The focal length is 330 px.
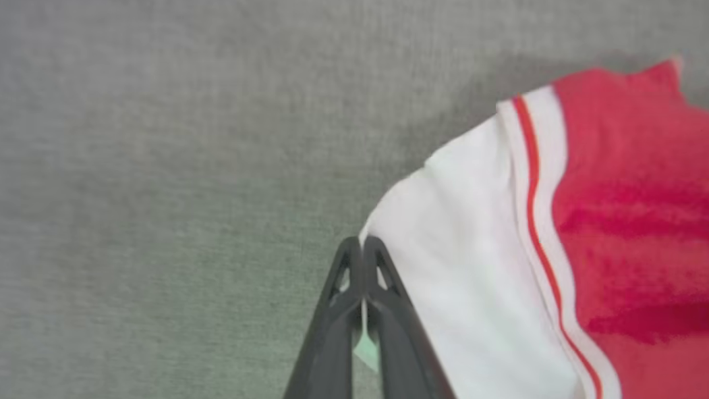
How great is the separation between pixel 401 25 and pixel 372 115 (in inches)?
1.76

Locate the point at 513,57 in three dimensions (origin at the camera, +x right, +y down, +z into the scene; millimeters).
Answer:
(81, -72, 164)

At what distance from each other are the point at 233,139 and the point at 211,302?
0.071 meters

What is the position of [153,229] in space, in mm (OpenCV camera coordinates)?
(-82, 12, 137)

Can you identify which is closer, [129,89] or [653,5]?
[129,89]

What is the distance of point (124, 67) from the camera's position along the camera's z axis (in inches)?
4.91

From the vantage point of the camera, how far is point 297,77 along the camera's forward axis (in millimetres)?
145

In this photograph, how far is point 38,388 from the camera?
5.29 inches

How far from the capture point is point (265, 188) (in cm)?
14.7

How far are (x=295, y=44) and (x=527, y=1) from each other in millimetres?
124

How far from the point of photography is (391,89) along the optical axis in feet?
0.514

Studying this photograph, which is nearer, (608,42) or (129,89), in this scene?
(129,89)

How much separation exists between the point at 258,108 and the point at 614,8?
201 millimetres

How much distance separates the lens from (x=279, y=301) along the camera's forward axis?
0.149 m

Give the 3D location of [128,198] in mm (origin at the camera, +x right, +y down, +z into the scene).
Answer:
(-90, -1, 134)

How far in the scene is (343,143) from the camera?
0.154 metres

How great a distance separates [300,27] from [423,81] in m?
0.061

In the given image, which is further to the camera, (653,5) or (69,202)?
(653,5)

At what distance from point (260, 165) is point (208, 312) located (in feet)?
0.221

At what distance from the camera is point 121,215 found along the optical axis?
0.438 ft

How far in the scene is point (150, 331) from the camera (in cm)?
14.1
